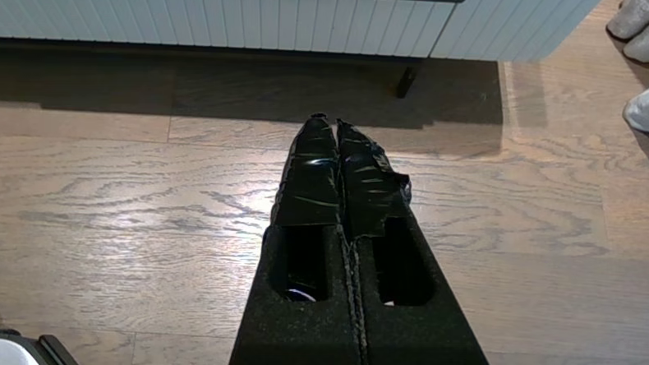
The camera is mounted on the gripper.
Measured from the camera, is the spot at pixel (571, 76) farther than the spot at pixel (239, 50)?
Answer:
Yes
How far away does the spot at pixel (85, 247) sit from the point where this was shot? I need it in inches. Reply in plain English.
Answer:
The spot at pixel (85, 247) sits about 27.3 inches away.
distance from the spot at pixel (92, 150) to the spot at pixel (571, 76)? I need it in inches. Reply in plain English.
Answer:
Somewhere around 28.6 inches.
